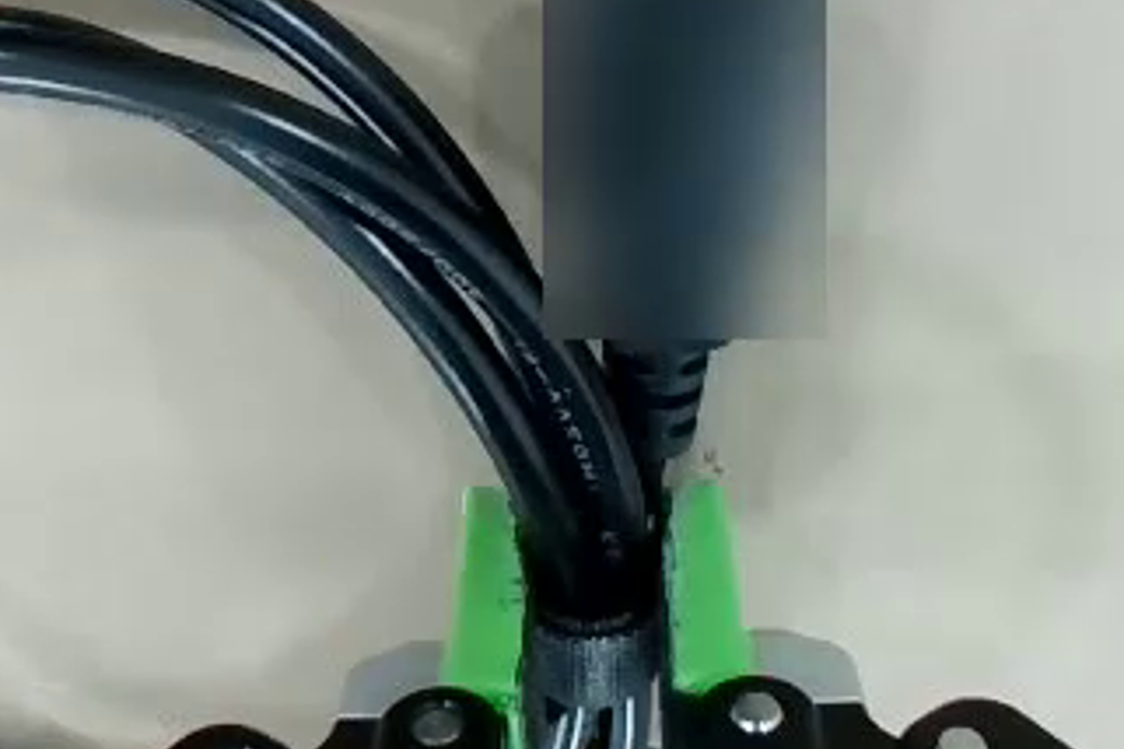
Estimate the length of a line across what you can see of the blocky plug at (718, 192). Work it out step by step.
Physical size ≈ 2.6 cm
Endpoints: (544, 192), (824, 192)
Apparent size = 824 − 544 = 280 px
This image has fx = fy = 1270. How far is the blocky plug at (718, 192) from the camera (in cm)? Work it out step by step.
Depth = focal length × physical size ÷ apparent size = 1270 × 2.6 ÷ 280 = 11.8 cm
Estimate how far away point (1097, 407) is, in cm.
15.8
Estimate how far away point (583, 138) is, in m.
0.12
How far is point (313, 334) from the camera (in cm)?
15.5
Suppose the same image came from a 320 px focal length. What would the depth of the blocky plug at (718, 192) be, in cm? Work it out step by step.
Depth = focal length × physical size ÷ apparent size = 320 × 2.6 ÷ 280 = 3.0 cm
